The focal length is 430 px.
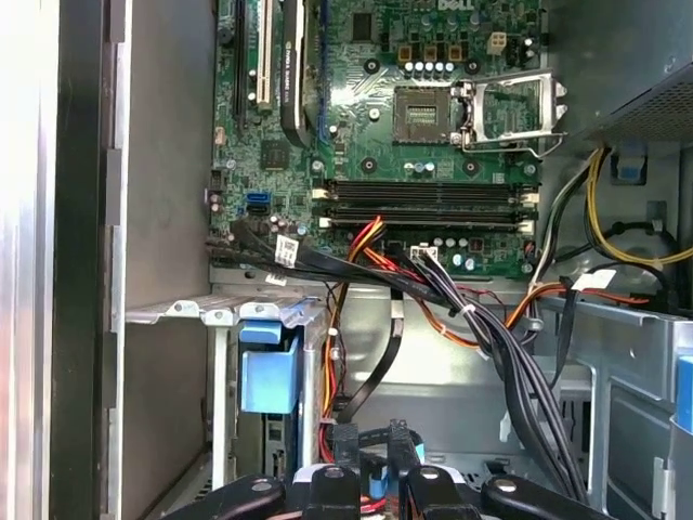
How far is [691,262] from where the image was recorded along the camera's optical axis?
0.295 m

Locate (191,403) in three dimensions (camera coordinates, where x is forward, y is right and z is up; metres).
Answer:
(0.307, -0.110, -0.100)

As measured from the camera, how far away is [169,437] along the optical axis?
27.1cm

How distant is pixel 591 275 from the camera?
242 mm

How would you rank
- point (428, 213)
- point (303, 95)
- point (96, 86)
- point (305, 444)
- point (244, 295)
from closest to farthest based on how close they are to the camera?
point (96, 86), point (305, 444), point (303, 95), point (428, 213), point (244, 295)

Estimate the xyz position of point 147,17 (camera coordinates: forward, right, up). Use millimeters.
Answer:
(232, -107, 135)

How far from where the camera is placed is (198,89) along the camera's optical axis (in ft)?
1.001

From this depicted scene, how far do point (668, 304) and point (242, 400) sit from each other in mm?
249

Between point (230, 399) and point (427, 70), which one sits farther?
point (427, 70)

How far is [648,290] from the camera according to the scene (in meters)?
0.315

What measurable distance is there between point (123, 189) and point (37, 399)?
0.284m

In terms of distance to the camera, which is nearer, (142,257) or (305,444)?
(305,444)

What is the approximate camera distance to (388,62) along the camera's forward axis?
32.0cm

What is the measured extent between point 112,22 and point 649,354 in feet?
0.880

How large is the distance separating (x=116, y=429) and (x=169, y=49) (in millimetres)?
216

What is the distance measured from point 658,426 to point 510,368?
69 millimetres

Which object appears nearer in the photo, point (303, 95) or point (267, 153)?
point (303, 95)

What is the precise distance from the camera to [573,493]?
0.661 ft

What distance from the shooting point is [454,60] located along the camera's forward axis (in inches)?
12.26

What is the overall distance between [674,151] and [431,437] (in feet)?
0.901

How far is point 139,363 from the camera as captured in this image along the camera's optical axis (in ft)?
0.776

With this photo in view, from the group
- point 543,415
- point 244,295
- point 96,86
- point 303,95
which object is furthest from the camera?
point 244,295

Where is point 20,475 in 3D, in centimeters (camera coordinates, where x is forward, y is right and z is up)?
(35.9, -27.4, -17.8)
